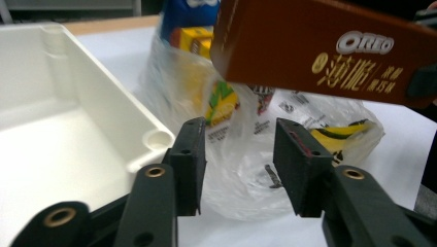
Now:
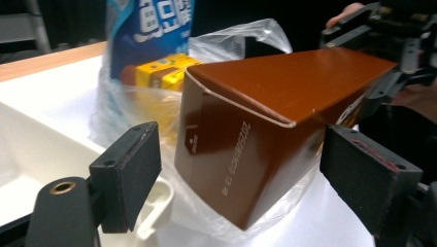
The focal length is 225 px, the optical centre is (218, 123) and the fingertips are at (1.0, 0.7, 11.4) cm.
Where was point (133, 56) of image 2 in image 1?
[182, 19]
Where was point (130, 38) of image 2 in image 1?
[183, 1]
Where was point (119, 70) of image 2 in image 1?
[168, 31]
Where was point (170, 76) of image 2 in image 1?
[209, 43]
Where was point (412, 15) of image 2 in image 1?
out of view
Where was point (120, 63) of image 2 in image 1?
[170, 24]
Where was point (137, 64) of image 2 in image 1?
[185, 28]
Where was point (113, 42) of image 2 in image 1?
[168, 3]
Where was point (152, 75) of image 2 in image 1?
[193, 39]
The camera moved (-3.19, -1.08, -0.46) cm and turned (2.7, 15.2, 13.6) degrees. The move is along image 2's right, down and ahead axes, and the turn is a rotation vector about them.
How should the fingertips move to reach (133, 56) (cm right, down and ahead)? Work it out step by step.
Match in image 1: (182, 19)
Lens distortion: small
Without the rotation = (182, 19) rotated by (-2.7, -15.2, -13.6) degrees = (93, 42)
Shift in x = 93 - 133 = -40 px
Pixels from centre = 93 - 218 = -125 px
Depth = (focal length * move right - pixels from centre * move ahead) / shift = (225 * (-3.19) - (-125) * (-0.46)) / (-40) = (-717.75 - 57.5) / (-40) = -775.25 / (-40) = 19.4 cm
Right of the camera = (x - centre x) * depth / focal length = (133 - 218) * 19.4 / 225 = -7.3 cm
Down from the camera = (y - centre y) * depth / focal length = (56 - 123) * 19.4 / 225 = -5.8 cm
From the fingertips = (right, down, depth) - fingertips = (-7.3, -5.8, 19.4) - (1.0, 0.7, 11.4) = (-8.3, -6.5, 8.0) cm
Between the fingers? no
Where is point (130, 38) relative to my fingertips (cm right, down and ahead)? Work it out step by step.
Match in image 1: (183, 1)
Lens distortion: small
Without the rotation = (183, 1) rotated by (-2.7, -15.2, -13.6) degrees = (90, 23)
Shift in x = 90 - 130 = -40 px
Pixels from centre = 90 - 218 = -128 px
Depth = (focal length * move right - pixels from centre * move ahead) / shift = (225 * (-3.19) - (-128) * (-0.46)) / (-40) = (-717.75 - 58.88) / (-40) = -776.63 / (-40) = 19.4 cm
Right of the camera = (x - centre x) * depth / focal length = (130 - 218) * 19.4 / 225 = -7.6 cm
Down from the camera = (y - centre y) * depth / focal length = (38 - 123) * 19.4 / 225 = -7.3 cm
From the fingertips = (right, down, depth) - fingertips = (-7.6, -7.3, 19.4) - (1.0, 0.7, 11.4) = (-8.6, -8.0, 8.0) cm
Between the fingers? no
